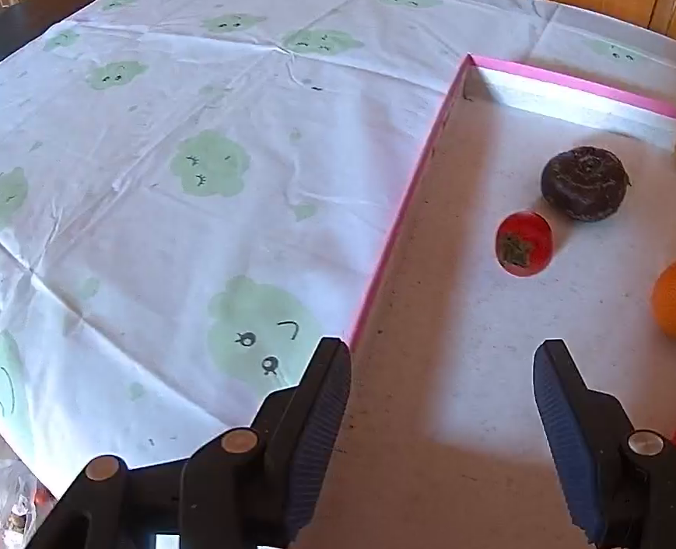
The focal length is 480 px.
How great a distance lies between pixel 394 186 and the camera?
0.242 meters

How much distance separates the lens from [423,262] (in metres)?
0.206

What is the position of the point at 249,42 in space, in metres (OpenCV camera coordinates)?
(-0.081, -0.188, 0.360)

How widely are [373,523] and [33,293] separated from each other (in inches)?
7.91

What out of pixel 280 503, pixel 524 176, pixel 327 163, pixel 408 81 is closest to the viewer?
pixel 280 503

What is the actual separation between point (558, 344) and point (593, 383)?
8.5 centimetres

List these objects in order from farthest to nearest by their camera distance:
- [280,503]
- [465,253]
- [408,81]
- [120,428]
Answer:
[408,81] → [465,253] → [120,428] → [280,503]

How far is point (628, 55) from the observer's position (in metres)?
0.327

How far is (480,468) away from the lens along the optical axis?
0.153 metres

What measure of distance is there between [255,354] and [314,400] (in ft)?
0.325

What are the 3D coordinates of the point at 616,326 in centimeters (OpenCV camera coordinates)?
(11.7, 2.5, 17.9)

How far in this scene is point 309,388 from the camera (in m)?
0.099

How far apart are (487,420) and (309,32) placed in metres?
0.329

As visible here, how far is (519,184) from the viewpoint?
23.2 cm

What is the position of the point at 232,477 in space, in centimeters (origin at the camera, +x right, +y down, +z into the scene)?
(-1.9, 3.4, 7.4)

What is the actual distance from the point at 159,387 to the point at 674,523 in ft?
0.593

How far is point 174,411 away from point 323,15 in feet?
1.143

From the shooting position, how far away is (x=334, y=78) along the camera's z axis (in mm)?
312

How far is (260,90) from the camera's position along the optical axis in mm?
312

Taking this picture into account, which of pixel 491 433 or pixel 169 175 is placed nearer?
pixel 491 433

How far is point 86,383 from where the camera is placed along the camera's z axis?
188 millimetres

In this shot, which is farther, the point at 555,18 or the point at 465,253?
the point at 555,18
